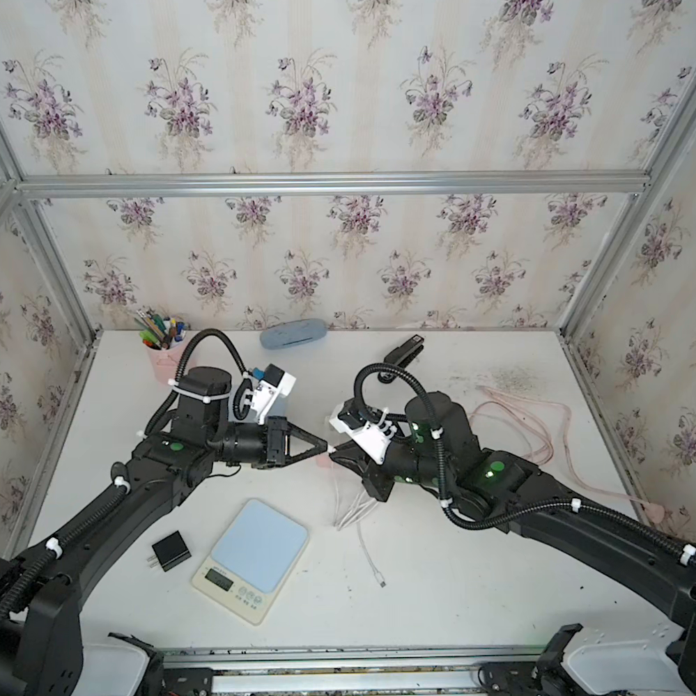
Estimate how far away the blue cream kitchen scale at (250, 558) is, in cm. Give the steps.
Real span ≈ 17.8 cm
Edge pixels: (223, 607), (278, 510)
Span in pixels = √((278 - 223)² + (607 - 510)²) = 112 px
Focal length ≈ 510 px
Depth = focal length × real span / span in pixels = 510 × 17.8 / 112 = 81.1 cm
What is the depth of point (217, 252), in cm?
110.5
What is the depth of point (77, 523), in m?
0.48
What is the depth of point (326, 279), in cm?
116.1
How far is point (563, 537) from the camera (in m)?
0.52
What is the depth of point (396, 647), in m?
0.80
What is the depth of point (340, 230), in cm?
107.0
